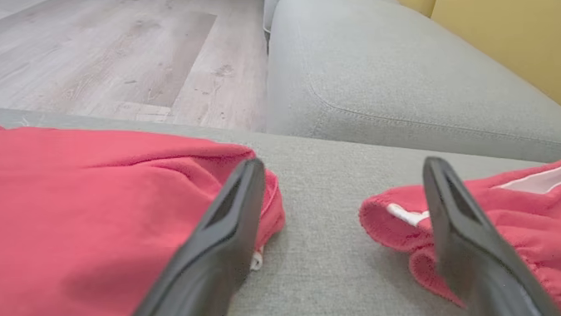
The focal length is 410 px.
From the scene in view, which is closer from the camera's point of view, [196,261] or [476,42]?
[196,261]

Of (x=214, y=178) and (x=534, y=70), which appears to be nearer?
(x=214, y=178)

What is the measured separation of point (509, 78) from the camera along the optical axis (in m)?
0.806

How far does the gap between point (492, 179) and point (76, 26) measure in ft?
5.845

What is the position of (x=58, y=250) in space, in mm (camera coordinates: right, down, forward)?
(-77, 33, 156)

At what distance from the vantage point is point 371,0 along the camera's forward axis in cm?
135.1

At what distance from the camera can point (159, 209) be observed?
0.185 metres

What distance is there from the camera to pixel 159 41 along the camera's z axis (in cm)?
168.9

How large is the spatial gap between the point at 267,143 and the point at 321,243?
0.480 feet

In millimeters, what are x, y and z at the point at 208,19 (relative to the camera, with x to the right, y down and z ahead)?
(-359, -704, 2110)

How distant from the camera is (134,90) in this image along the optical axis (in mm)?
1282

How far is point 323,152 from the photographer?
1.211 ft

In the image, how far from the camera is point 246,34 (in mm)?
1986

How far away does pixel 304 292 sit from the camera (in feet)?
0.709

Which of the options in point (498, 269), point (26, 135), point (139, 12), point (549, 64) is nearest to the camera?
point (498, 269)

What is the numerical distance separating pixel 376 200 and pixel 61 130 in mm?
180

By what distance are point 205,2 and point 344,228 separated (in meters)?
2.367

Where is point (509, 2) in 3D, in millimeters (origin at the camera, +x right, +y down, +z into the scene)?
(633, -430, 1026)

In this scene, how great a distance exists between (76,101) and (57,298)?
3.716ft

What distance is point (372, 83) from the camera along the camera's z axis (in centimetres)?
62.2

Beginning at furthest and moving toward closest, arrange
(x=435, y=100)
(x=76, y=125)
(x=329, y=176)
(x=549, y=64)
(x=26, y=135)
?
(x=549, y=64) → (x=435, y=100) → (x=76, y=125) → (x=329, y=176) → (x=26, y=135)

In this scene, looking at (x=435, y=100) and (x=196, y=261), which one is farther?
(x=435, y=100)

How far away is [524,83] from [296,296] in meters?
0.829
